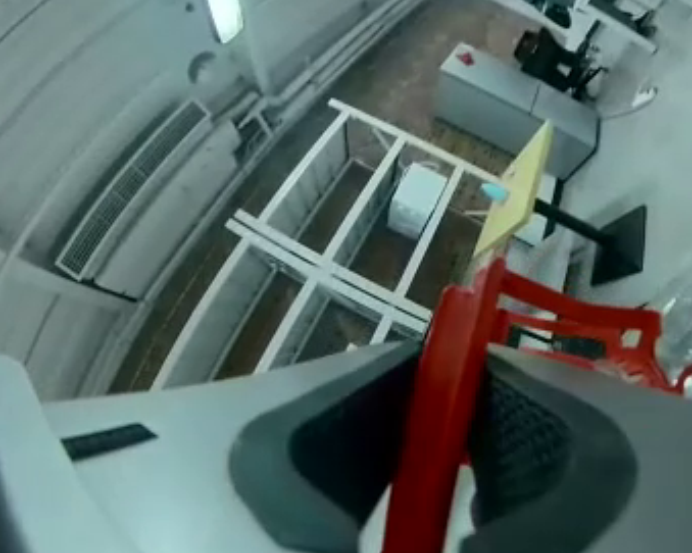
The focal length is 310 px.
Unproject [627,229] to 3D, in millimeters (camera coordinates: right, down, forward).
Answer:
(1486, -166, 1197)

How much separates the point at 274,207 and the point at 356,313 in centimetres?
94.3

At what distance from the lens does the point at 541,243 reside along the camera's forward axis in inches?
79.32

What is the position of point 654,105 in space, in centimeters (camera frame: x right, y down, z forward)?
(197.5, -102.5, 112.0)

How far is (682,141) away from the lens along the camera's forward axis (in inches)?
33.39

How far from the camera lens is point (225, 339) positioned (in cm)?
218.6

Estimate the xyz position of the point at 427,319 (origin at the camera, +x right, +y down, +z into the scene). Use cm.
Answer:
(40.6, 23.0, 157.1)

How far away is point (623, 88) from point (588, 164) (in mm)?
783

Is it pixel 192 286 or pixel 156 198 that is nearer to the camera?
pixel 156 198

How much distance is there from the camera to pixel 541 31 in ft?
6.193

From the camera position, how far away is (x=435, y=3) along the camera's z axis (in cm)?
313.6

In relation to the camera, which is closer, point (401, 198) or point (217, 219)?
point (401, 198)

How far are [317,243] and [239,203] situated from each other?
75.2cm

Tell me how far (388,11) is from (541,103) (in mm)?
2122

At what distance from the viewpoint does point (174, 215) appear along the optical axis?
211.5cm

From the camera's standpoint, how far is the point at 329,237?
237.2 centimetres

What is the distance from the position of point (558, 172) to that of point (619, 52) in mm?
1558

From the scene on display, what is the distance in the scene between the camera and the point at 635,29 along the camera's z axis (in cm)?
121.5

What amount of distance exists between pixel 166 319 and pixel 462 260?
2288 mm

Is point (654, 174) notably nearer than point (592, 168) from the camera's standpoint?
Yes

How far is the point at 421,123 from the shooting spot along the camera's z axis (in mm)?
2617
